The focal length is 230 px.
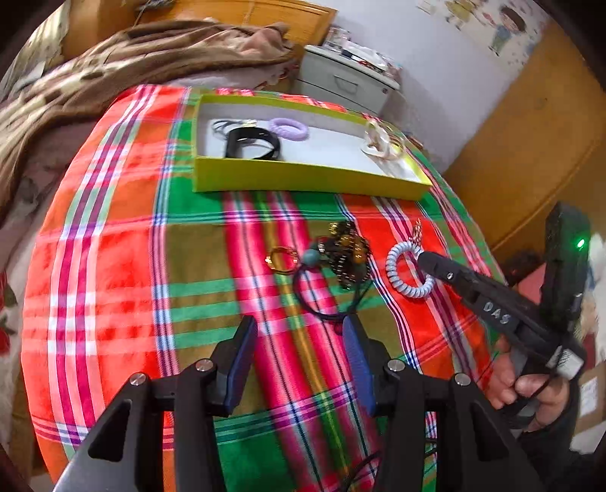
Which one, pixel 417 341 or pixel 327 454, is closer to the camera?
pixel 327 454

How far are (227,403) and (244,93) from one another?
403mm

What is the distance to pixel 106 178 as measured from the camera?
14.3 centimetres

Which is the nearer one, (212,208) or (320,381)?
(320,381)

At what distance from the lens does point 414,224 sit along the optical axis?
0.815 ft

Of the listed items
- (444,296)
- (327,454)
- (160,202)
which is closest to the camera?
(327,454)

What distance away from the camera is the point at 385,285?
0.18m

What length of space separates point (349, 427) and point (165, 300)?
13.6 cm

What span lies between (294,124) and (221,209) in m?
0.18

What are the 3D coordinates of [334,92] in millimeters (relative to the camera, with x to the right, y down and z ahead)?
(140, -677, 752)

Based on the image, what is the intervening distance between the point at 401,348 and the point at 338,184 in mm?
155

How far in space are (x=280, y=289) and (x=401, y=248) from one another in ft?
0.41

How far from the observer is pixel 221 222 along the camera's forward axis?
15.9 centimetres

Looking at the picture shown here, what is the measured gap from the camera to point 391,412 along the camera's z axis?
0.205 ft

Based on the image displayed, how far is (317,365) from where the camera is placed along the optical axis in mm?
132

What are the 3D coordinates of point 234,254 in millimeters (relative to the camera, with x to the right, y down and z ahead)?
(-44, -4, 153)

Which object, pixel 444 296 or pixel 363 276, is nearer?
pixel 363 276

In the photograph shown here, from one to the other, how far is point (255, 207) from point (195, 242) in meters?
0.06

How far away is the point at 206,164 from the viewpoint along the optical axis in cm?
14.9

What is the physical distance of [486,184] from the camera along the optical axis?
31.46 inches

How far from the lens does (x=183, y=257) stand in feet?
0.45

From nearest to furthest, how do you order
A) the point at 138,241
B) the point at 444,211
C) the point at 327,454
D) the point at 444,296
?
the point at 327,454, the point at 138,241, the point at 444,296, the point at 444,211

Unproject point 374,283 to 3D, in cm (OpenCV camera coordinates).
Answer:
(6.0, 1.8, 18.1)
